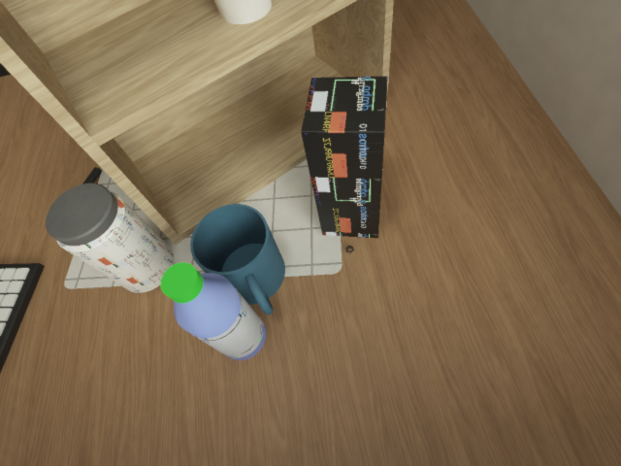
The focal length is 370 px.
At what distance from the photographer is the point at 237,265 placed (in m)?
0.490

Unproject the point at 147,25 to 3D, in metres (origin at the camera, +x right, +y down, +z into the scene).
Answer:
(-0.188, -0.238, 0.430)

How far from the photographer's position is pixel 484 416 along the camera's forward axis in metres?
0.375

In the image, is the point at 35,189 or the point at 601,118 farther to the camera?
the point at 35,189

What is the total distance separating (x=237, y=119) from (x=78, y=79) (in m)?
0.251

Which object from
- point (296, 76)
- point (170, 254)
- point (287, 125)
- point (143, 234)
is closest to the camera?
point (143, 234)

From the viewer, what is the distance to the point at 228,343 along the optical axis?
0.368 meters

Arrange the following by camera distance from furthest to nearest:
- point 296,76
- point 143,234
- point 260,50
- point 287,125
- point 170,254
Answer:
point 296,76 > point 287,125 > point 170,254 > point 143,234 > point 260,50

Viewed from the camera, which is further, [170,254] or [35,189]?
[35,189]

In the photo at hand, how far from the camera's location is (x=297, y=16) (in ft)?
1.314

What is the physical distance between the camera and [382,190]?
523 mm

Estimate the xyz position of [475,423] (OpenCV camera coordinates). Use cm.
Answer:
(16.5, 19.1, 37.4)

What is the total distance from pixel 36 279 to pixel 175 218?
20.6cm

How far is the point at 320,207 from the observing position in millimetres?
439

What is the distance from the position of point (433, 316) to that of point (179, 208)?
0.372 m

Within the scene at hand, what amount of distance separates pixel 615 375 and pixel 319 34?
1.979 ft

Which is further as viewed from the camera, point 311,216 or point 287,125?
point 287,125

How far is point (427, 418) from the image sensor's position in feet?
1.250

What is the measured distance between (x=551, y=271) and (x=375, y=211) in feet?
0.721

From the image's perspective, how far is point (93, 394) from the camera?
43.6 centimetres

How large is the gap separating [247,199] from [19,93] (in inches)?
22.74

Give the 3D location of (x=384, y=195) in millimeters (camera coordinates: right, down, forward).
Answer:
(103, -52, 519)

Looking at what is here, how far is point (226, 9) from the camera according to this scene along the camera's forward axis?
394 mm
